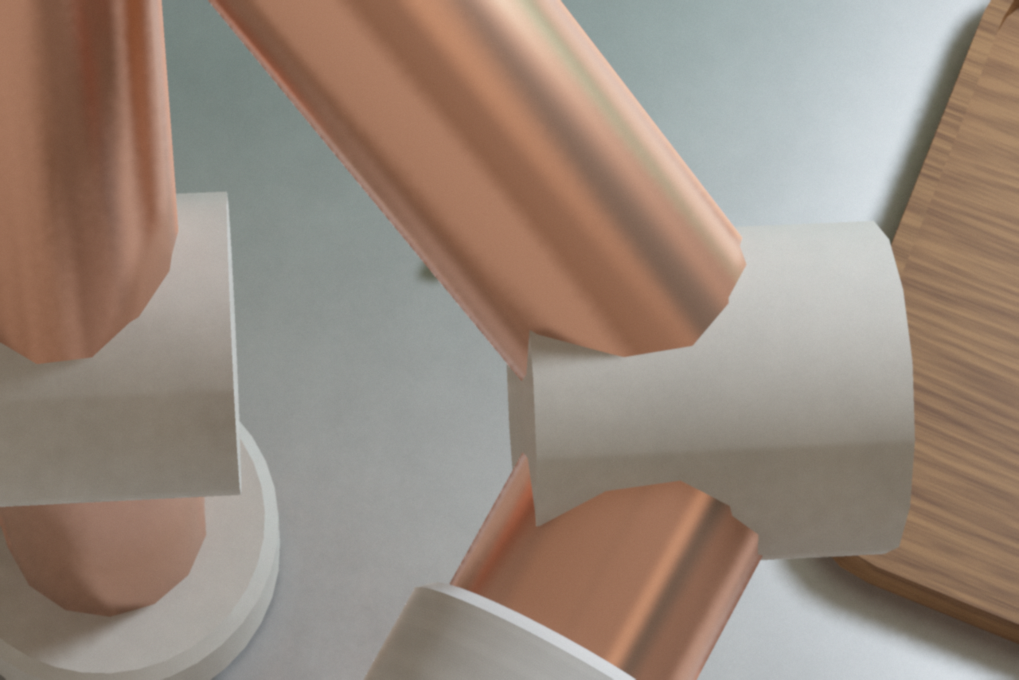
**Are the camera and the surface at 524,296 separated by more than 10 in?**
yep

**Give the 3D distance separating the surface at 5,434 and the surface at 7,670.**
7.1 in

**How far is the surface at 633,80 located from the surface at 20,115?**
14.3 in

**From where this photo was taken, how far away is the surface at 20,115?**
27.3 in

**What is the distance between the camera and the surface at 633,80?**
40.1 in

